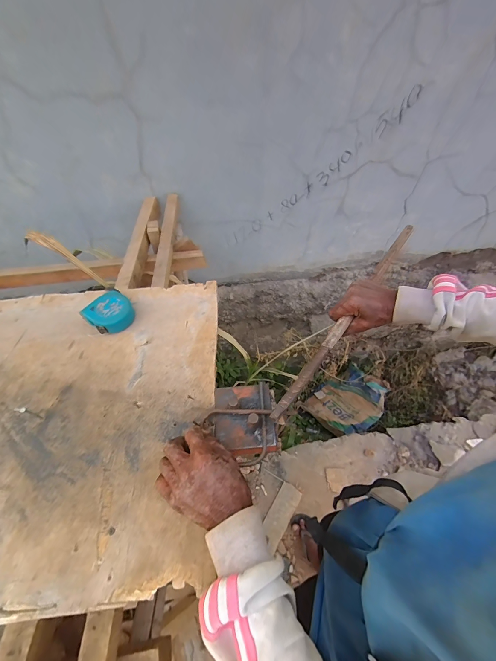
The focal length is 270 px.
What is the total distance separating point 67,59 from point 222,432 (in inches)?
37.94

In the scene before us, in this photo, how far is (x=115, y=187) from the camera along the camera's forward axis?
0.942m

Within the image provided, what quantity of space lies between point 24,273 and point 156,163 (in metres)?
0.550

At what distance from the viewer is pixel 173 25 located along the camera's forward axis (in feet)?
2.197

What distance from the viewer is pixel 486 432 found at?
1409mm

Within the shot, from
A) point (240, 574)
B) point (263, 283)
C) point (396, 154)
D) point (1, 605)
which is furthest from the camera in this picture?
point (263, 283)

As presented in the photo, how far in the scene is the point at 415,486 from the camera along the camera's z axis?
43.6 centimetres

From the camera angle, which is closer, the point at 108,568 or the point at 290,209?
the point at 108,568

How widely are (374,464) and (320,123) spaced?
55.90 inches

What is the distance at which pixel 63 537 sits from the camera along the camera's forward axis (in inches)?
13.50

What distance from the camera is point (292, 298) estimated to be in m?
1.475

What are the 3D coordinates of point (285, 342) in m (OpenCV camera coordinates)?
(0.216, 0.070, 1.559)

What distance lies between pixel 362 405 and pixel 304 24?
1.811m

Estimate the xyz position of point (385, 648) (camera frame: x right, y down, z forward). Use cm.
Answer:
(11.9, 27.5, 23.3)

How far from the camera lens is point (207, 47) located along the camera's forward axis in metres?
0.709

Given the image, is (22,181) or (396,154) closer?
(22,181)

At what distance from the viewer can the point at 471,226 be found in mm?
1409

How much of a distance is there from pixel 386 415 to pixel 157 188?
182.3cm

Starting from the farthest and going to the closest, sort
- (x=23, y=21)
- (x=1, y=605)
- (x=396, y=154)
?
(x=396, y=154) > (x=23, y=21) > (x=1, y=605)

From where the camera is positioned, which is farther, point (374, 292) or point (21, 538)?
point (374, 292)

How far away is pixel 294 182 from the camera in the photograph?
103.8 cm

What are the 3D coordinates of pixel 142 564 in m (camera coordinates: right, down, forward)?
(-0.127, 0.283, 0.325)

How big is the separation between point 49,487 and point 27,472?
0.044m
